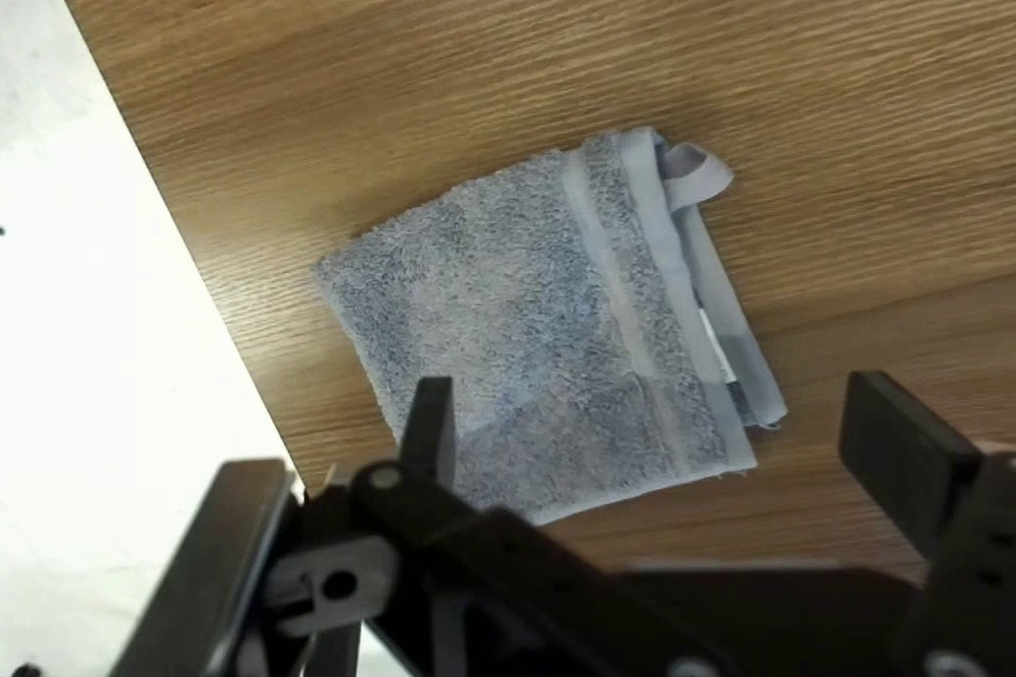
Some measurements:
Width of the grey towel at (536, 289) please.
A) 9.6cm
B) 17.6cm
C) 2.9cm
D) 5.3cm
B
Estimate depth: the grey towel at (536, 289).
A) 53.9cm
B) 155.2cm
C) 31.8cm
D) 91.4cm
C
